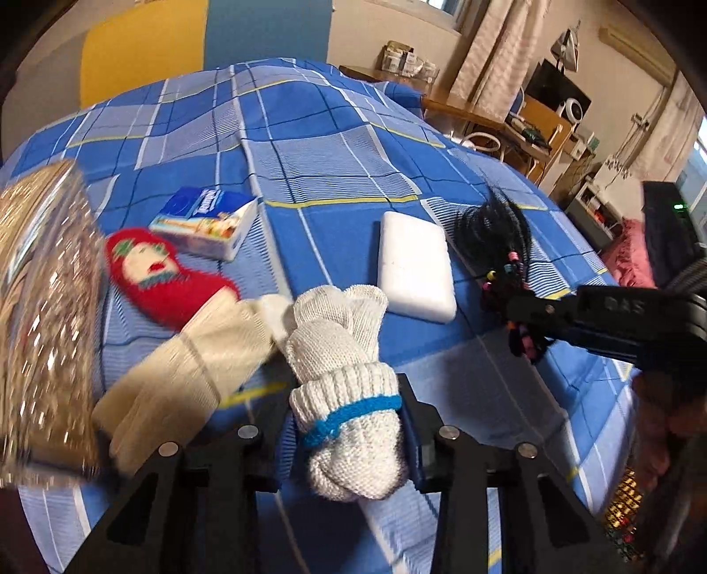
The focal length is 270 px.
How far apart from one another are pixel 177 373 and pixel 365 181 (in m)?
0.26

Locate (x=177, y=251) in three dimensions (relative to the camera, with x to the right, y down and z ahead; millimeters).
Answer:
(-127, -43, 172)

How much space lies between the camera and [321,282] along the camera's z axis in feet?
0.61

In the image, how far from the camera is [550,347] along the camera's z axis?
0.665 feet

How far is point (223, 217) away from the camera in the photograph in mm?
170

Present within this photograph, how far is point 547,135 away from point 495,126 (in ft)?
3.28

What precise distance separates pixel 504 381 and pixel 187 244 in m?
0.25

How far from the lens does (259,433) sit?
2.90 inches

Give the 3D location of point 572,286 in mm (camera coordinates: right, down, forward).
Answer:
(307, -31, 276)

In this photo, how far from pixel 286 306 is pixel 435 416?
0.297 ft

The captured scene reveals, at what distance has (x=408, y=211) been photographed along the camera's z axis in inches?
10.22

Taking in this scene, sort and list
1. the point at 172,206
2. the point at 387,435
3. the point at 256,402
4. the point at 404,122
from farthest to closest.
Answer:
the point at 404,122
the point at 172,206
the point at 256,402
the point at 387,435

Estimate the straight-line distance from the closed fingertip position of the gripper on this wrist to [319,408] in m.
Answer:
0.04

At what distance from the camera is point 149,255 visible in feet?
0.41

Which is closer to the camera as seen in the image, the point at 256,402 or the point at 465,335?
the point at 256,402

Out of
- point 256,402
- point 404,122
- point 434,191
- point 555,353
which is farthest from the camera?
point 404,122

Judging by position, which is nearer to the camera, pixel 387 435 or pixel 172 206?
pixel 387 435

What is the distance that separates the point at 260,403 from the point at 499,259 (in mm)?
214

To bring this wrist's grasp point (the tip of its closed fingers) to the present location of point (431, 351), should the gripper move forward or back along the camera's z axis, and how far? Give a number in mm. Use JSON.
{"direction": "forward", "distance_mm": 44}

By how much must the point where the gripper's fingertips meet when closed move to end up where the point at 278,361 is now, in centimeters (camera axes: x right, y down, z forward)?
(-3.8, -0.5, 1.8)

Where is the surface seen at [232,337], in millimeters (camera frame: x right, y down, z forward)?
(-53, 14, 119)

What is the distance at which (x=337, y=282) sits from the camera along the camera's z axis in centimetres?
18.9

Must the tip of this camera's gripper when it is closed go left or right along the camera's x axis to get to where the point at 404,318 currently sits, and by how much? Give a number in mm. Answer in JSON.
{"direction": "right", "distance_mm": 40}

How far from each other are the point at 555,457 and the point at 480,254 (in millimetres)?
191

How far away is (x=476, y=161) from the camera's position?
1.338ft

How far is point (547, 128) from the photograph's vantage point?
3.829 feet

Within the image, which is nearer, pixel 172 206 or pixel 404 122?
pixel 172 206
